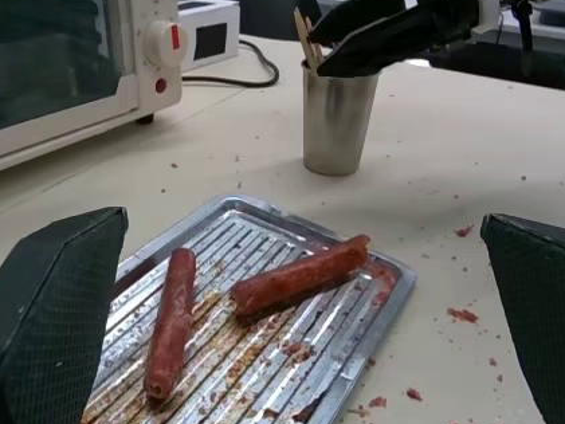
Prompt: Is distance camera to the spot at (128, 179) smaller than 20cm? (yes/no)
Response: no

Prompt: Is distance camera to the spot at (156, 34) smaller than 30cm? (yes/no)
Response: no

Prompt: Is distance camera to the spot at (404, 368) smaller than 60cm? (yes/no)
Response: yes

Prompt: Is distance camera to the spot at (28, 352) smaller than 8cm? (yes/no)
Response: yes

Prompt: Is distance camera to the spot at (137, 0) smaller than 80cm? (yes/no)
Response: yes

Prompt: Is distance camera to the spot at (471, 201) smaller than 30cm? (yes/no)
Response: no

